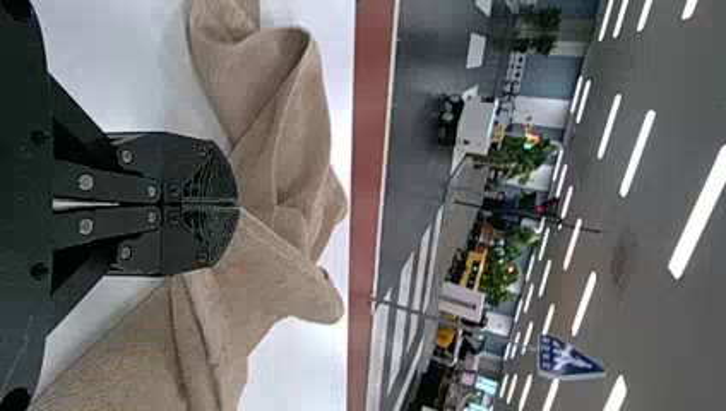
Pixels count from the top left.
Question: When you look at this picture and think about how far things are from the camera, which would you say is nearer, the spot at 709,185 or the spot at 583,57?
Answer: the spot at 709,185

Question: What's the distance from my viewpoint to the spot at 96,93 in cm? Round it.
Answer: about 22 cm

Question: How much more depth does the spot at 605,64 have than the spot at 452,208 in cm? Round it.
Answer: about 150 cm

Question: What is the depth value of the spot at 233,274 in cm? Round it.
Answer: about 29 cm

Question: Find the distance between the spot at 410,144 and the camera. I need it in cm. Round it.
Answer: about 385 cm

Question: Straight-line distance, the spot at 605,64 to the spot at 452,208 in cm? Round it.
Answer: about 554 cm

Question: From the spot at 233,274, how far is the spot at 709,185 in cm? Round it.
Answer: about 425 cm

